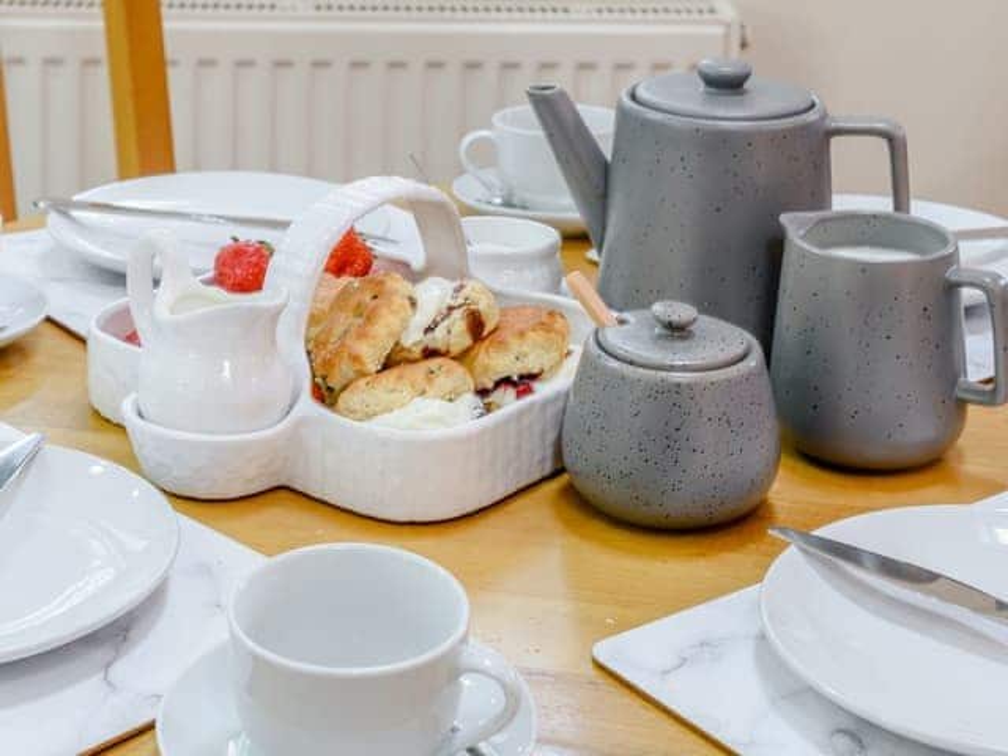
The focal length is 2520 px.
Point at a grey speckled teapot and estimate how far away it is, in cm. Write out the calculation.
Position in the image: (704, 183)
Edges: (575, 199), (906, 158)
Apparent size = sqrt((906 - 575)^2 + (199 - 158)^2) = 334 px
Physical size: about 18.7 cm
Depth = focal length * physical size / apparent size = 2520 * 18.7 / 334 = 141.1 cm
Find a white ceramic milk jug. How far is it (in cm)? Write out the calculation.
Position in the image: (203, 347)
Edges: (136, 246), (259, 429)
Apparent size = sqrt((259 - 136)^2 + (429 - 246)^2) = 220 px
Physical size: about 11.2 cm
Depth = focal length * physical size / apparent size = 2520 * 11.2 / 220 = 128.3 cm
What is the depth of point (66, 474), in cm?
125.4
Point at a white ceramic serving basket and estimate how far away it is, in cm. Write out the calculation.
Position in the image: (325, 432)
Edges: (93, 399), (566, 399)
Apparent size = 566 - 93 = 473 px
Physical size: about 24.1 cm
Depth = focal length * physical size / apparent size = 2520 * 24.1 / 473 = 128.4 cm
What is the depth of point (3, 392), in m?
1.415
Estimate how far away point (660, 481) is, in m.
1.246
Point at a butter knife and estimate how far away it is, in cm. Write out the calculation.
Position in the image: (174, 216)
Edges: (35, 200), (397, 241)
Apparent size = sqrt((397 - 35)^2 + (241 - 200)^2) = 364 px
Physical size: about 23.5 cm
Depth = focal length * physical size / apparent size = 2520 * 23.5 / 364 = 162.7 cm
